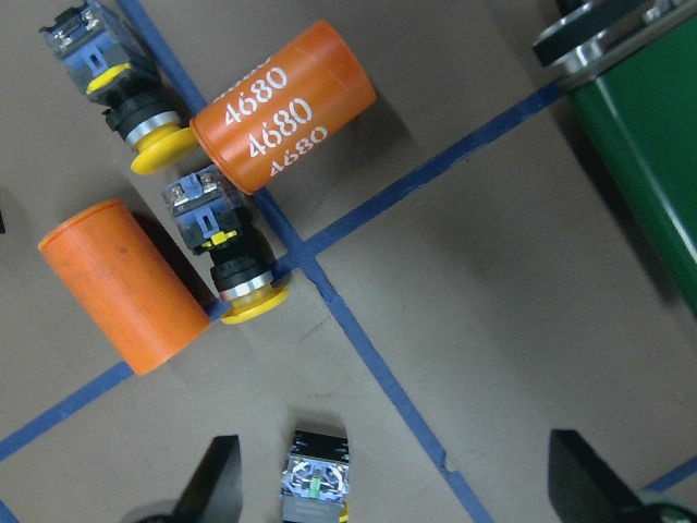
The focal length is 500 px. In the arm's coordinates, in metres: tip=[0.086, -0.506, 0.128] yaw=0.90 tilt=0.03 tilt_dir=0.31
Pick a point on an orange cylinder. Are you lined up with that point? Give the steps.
Orange cylinder: at (313, 86)
Going straight down, the gripper lands at: (369, 334)
Gap right in the picture ≈ -0.027 m
Gap up in the picture ≈ 0.128 m
Picture right, in the arm's axes = (cos(yaw), sin(yaw)) = (cos(0.90), sin(0.90)) = (0.622, 0.783)
Picture up, in the arm's axes = (-sin(yaw), cos(yaw)) = (-0.783, 0.622)
Move = gap right × picture right + gap up × picture up = -0.027 × (0.622, 0.783) + 0.128 × (-0.783, 0.622) = (-0.117, 0.058) m
Target = tip + move = (0.086, -0.506) + (-0.117, 0.058) = (-0.031, -0.448) m
Length of the move = √((-0.117)² + 0.058²) = 0.131 m
Lined up (within 0.02 m)? 0.131 ≥ 0.02, so no
